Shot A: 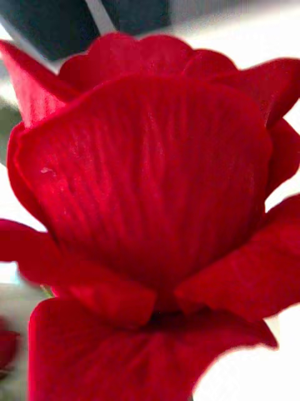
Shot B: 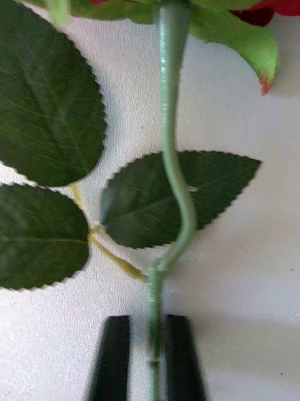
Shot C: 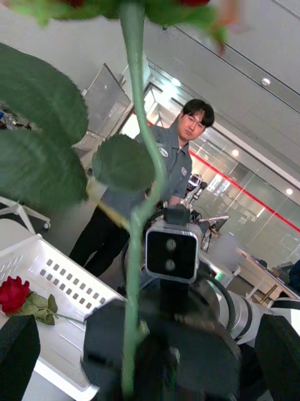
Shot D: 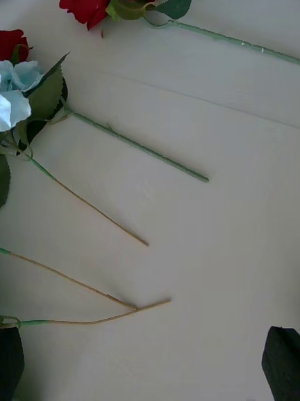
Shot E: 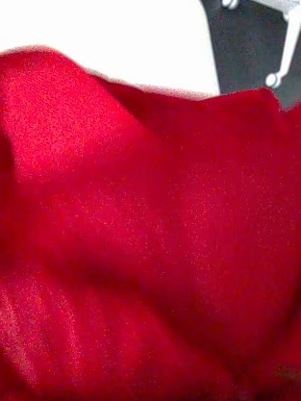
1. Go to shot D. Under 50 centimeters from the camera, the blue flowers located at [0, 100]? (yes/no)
yes
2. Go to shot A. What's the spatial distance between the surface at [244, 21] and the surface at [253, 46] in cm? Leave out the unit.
3.7
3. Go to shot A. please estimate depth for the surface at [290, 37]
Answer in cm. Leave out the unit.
25.7
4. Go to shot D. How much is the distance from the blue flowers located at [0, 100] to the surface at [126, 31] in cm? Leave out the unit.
20.6
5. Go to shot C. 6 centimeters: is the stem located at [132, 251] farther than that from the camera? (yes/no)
yes
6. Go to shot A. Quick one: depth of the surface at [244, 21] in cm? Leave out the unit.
27.6
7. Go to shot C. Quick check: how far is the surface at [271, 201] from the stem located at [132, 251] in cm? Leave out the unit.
558.4
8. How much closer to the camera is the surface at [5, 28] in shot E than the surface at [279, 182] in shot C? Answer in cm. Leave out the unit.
472.1
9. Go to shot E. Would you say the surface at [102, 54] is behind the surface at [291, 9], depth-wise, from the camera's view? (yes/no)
no
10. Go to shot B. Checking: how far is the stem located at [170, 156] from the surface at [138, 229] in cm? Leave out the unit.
3.1
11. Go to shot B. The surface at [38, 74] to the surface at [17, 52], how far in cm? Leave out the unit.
1.1
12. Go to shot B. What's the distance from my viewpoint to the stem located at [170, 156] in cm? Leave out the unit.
9.4
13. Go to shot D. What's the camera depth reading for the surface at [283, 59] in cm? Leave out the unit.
35.4
